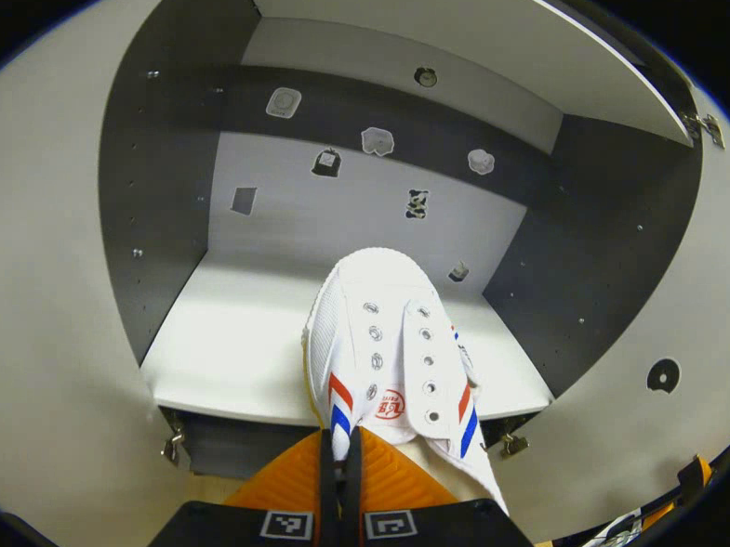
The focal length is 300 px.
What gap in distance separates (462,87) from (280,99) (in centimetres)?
23.3

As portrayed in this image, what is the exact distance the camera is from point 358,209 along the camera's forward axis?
393 mm

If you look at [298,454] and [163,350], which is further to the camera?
[163,350]

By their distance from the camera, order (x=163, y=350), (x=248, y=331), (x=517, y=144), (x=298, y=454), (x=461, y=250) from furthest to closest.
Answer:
(x=461, y=250), (x=517, y=144), (x=248, y=331), (x=163, y=350), (x=298, y=454)

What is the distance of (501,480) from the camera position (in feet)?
1.197

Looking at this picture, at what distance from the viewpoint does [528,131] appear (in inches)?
13.83

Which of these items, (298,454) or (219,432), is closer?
(298,454)

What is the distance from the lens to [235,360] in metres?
0.245

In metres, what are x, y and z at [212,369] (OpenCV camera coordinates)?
(-0.135, 0.096, 0.227)

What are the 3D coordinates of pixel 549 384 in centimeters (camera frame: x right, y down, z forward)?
(27.9, 17.9, 35.2)

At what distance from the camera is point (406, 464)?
92mm

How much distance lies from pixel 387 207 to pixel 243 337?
0.865ft

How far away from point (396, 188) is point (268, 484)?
1.246ft

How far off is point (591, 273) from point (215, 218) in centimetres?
52.5

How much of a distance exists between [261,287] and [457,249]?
1.009 ft

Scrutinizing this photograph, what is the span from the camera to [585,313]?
1.063 feet

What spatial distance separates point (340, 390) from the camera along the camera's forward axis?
0.447 ft

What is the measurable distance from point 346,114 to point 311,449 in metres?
0.367

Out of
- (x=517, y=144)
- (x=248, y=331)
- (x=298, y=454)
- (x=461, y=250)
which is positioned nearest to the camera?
(x=298, y=454)

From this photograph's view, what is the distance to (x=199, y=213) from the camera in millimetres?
320

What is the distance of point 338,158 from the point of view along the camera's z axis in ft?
1.121

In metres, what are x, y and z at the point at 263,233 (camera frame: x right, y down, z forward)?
(-0.139, -0.065, 0.391)

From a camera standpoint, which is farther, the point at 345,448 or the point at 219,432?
the point at 219,432
